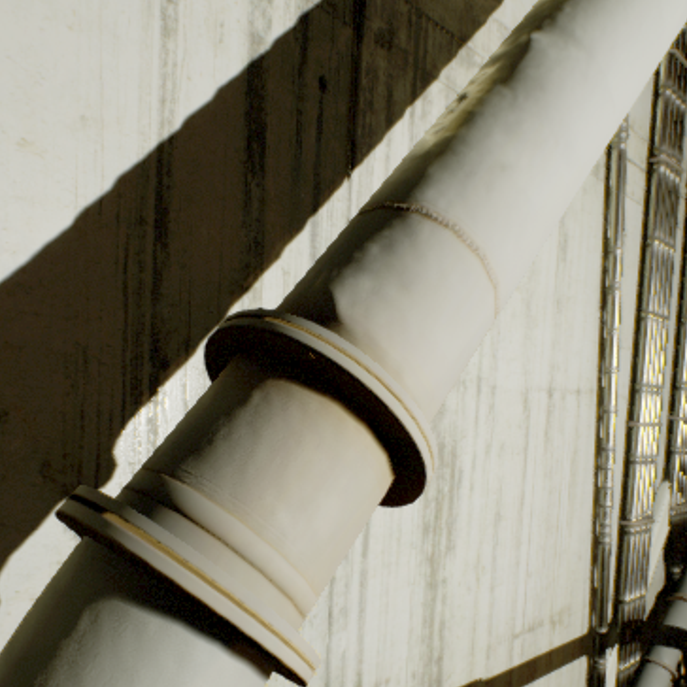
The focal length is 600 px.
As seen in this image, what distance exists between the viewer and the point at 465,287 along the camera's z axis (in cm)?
154

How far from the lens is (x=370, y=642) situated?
3049 millimetres

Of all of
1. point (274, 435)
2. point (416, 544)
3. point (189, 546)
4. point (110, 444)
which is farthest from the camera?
point (416, 544)

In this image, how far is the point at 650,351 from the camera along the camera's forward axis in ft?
17.2

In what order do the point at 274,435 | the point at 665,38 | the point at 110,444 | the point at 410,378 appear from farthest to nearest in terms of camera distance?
the point at 665,38 > the point at 110,444 > the point at 410,378 > the point at 274,435

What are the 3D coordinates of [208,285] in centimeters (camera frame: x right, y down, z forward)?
(-55, -22, 249)

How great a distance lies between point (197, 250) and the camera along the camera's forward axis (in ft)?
8.08

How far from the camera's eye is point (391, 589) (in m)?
3.18

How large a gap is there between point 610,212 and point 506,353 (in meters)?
1.65

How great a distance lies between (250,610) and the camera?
980 millimetres

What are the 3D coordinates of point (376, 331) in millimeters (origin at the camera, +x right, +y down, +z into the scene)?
(70, -17, 1373)

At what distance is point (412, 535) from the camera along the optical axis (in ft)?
10.9

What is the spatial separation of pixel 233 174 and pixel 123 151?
0.47 meters

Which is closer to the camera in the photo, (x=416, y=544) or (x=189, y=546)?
(x=189, y=546)

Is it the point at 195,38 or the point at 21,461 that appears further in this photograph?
the point at 195,38

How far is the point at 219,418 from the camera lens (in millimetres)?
1237

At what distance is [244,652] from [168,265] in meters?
1.66

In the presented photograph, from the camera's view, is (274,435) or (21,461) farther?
(21,461)

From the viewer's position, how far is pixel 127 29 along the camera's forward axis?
2.33 metres

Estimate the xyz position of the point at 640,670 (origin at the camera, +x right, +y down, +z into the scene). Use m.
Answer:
(2.62, 2.90, 5.09)

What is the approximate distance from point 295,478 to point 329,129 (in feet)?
7.22

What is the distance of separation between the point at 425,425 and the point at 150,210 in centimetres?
152

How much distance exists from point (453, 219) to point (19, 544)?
67.3 inches
